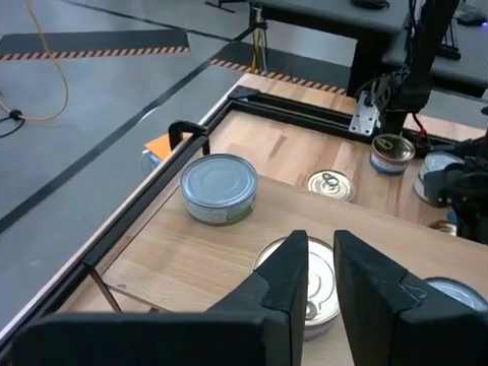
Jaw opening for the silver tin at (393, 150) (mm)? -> 86
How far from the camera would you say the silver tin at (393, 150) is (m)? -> 0.666
